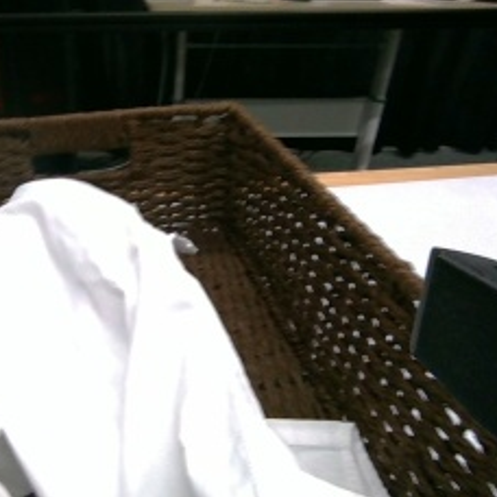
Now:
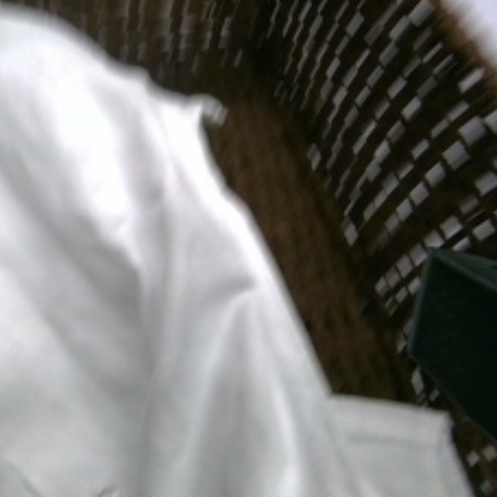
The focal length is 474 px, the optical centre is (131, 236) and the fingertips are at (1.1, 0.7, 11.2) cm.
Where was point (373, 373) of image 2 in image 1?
[312, 413]
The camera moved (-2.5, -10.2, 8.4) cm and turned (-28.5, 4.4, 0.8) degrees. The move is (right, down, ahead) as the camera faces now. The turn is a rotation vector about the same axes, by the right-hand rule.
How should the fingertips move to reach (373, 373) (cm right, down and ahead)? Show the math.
Same point in image 1: (312, 413)
Lens distortion: small
Corrected for the turn = (312, 413) rotated by (28.5, -4.4, -0.8) degrees = (263, 166)
Shift in y = 166 − 373 = -207 px
Pixels from centre = 166 − 236 = -70 px
Depth = (focal length × move down − pixels from centre × move ahead) / shift = (474 × (-10.2) − (-70) × 8.4) / (-207) = (-4834.8 − (-588)) / (-207) = -4246.8 / (-207) = 20.5 cm
Right of the camera ≈ 10.6 cm
Down from the camera ≈ 6.0 cm
Offset = (right, down, depth) − fingertips = (10.6, 6.0, 20.5) − (1.1, 0.7, 11.2) = (9.5, 5.3, 9.3) cm
Would closing now pinch that exact spot? no
